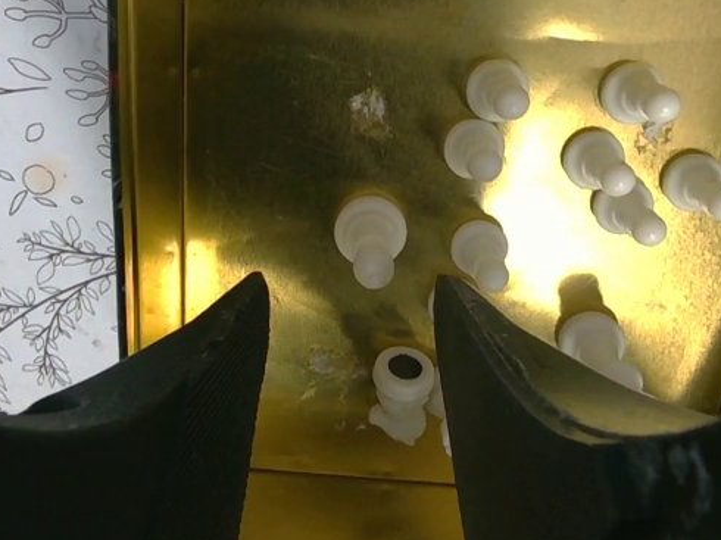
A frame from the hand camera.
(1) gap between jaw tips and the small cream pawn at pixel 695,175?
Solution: ~9.5 cm
